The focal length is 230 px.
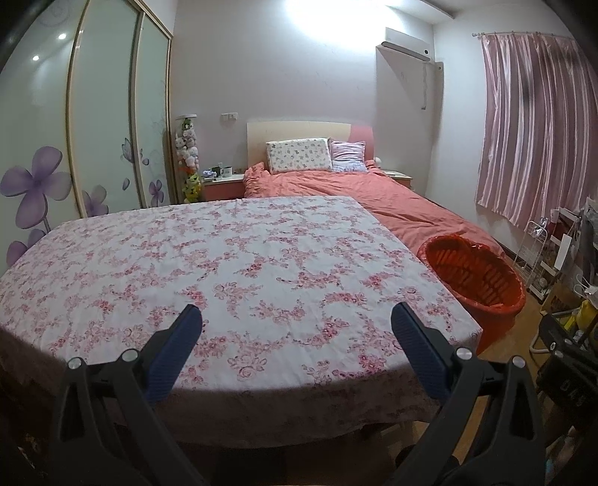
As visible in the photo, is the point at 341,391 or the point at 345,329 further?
the point at 345,329

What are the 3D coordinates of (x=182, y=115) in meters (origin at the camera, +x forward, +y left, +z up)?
(1.944, 1.226, 1.370)

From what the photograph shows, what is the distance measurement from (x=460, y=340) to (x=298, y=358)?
20.2cm

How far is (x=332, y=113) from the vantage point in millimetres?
2292

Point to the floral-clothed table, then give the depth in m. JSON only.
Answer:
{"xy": [232, 261], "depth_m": 0.374}

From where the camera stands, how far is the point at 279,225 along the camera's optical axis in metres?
0.507

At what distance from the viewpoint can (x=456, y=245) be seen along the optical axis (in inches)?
18.71

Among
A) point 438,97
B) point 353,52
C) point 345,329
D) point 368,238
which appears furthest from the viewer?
point 438,97

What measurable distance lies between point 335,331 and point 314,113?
8.322 feet

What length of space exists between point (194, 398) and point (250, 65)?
2686mm

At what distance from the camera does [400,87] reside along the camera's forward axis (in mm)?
2248

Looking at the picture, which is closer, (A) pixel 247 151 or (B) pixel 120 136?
(B) pixel 120 136

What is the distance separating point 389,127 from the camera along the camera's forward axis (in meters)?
2.485

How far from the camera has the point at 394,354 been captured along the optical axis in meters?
0.213

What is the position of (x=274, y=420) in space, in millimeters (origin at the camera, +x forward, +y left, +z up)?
(201, 26, -197)

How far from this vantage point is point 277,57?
1.869m

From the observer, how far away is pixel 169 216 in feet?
1.848

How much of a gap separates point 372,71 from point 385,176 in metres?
1.401
